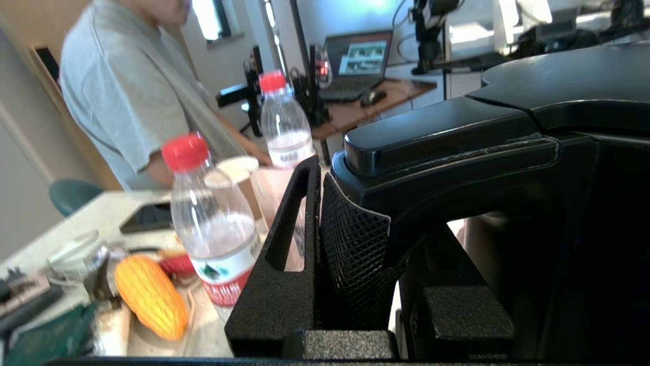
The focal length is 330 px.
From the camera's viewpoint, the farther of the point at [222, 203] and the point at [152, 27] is the point at [152, 27].
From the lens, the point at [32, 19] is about 63.3 in away.
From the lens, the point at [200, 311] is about 14.8 in away.
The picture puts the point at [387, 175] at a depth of 3.0 in.
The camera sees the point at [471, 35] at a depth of 55.5 in.
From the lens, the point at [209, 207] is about 10.3 in away.
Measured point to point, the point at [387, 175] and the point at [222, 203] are 8.4 in apart.
